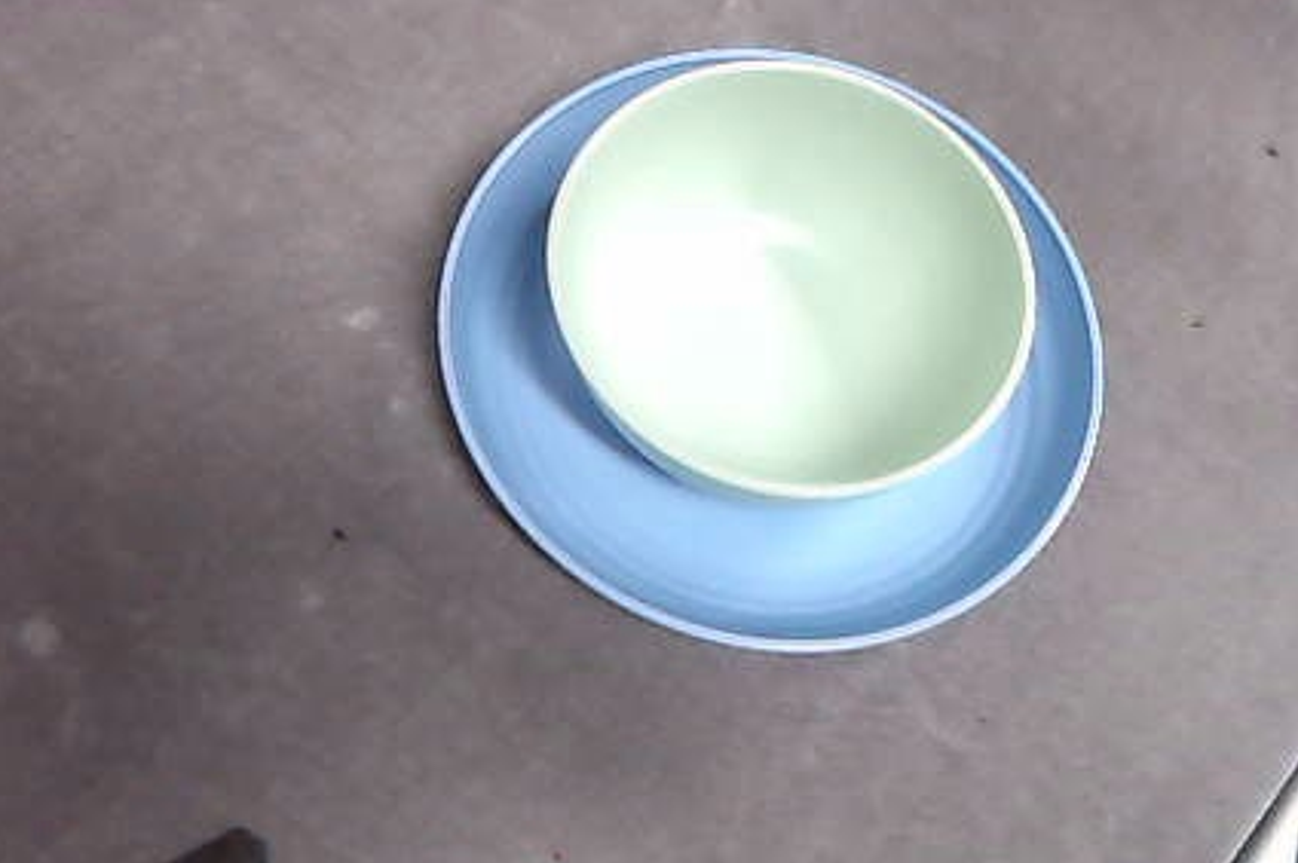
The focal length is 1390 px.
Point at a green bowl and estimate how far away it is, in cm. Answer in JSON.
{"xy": [797, 289], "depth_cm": 44.2}
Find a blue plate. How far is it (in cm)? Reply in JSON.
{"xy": [736, 570], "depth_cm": 40.8}
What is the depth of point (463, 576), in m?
0.399
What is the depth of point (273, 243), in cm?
42.6
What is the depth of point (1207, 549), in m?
0.445
